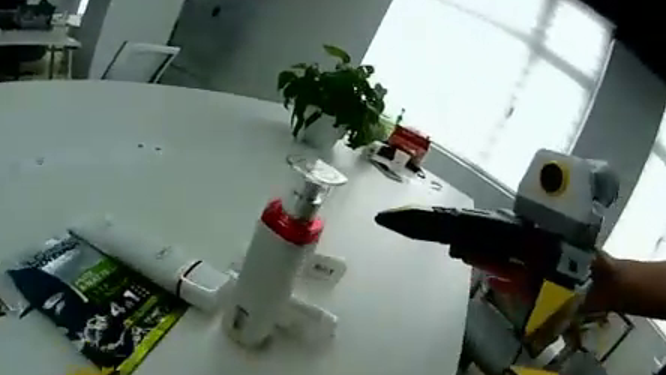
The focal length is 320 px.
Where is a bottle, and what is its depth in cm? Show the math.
Location: (287, 233)
Endpoints: (252, 239), (303, 262)
Apparent size = √((303 − 252)² + (262 − 239)²) = 56 px
True size ≈ 3.8 cm
Distance = focal length × true size / apparent size = 320 × 3.8 / 56 = 21.7 cm
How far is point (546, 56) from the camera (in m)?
1.608
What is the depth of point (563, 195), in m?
0.178
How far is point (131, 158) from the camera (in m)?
0.450
